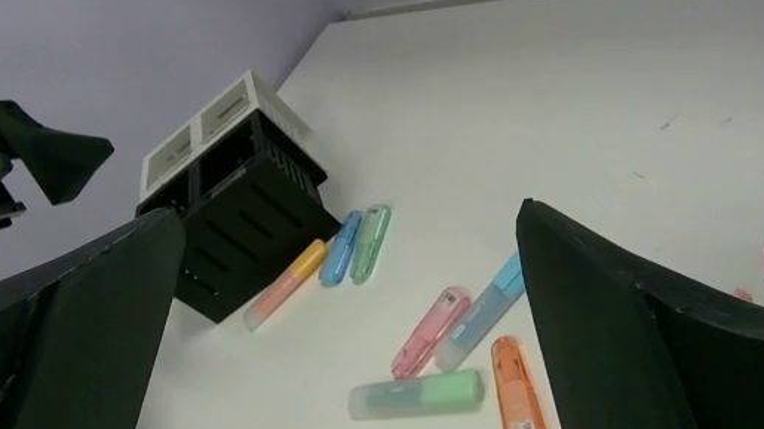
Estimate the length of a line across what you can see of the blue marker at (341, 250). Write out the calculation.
Physical span ≈ 8.6 cm
Opposite edges: (326, 285), (360, 210)
Apparent span = √((360 − 326)² + (285 − 210)²) = 82 px
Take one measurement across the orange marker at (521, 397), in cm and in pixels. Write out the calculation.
Physical span ≈ 2.5 cm
Opposite edges: (499, 403), (535, 394)
Apparent span = √((535 − 499)² + (403 − 394)²) = 37 px
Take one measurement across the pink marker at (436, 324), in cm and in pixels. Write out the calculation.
Physical span ≈ 8.8 cm
Opposite edges: (396, 377), (463, 289)
Apparent span = √((463 − 396)² + (377 − 289)²) = 111 px
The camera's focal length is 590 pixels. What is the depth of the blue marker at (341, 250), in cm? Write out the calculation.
Depth = focal length × physical span / apparent span = 590 × 8.6 / 82 = 61.9 cm
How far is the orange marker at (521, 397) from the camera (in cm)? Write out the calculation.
Depth = focal length × physical span / apparent span = 590 × 2.5 / 37 = 39.9 cm
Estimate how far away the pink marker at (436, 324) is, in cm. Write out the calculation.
Depth = focal length × physical span / apparent span = 590 × 8.8 / 111 = 46.8 cm
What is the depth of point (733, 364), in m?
0.060
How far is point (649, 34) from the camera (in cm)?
54.0
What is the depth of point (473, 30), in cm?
72.8
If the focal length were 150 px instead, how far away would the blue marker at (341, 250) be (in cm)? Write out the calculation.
Depth = focal length × physical span / apparent span = 150 × 8.6 / 82 = 15.7 cm
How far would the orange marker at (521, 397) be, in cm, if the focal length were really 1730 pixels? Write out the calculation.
Depth = focal length × physical span / apparent span = 1730 × 2.5 / 37 = 116.9 cm
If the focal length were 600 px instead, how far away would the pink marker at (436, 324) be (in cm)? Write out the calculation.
Depth = focal length × physical span / apparent span = 600 × 8.8 / 111 = 47.6 cm
